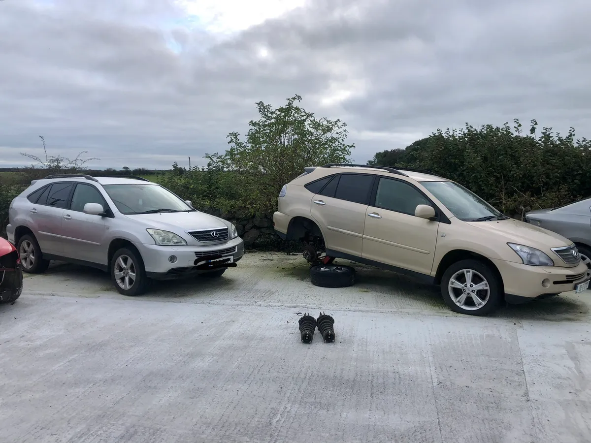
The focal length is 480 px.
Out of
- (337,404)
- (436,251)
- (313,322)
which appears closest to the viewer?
(337,404)

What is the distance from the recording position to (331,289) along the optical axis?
720cm

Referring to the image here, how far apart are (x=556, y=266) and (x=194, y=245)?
4596 millimetres

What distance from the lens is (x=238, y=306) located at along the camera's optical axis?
20.4ft

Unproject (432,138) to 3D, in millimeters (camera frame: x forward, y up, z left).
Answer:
(11773, 2035, -3364)

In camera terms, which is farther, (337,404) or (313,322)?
(313,322)

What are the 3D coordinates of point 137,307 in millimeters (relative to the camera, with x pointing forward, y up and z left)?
(6133, -1104, 2017)

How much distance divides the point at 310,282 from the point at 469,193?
2.85 meters

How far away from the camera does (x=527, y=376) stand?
416cm

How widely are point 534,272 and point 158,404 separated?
429 centimetres

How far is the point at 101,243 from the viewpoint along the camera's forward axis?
22.8 ft

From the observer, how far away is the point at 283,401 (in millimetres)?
3725

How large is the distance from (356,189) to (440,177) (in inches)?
53.9

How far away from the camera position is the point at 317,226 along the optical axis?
25.1 feet

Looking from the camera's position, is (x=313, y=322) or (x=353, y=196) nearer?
(x=313, y=322)

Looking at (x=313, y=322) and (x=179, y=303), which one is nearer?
(x=313, y=322)

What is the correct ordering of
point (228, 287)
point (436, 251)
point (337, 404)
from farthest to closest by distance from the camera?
1. point (228, 287)
2. point (436, 251)
3. point (337, 404)

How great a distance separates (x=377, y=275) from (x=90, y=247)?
15.0ft

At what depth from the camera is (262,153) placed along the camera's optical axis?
34.4 feet

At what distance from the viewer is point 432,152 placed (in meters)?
11.7

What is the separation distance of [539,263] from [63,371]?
5.14 metres

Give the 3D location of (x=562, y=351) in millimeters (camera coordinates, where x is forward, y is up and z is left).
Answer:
(4738, -1281, -2637)

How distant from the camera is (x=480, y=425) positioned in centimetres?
340
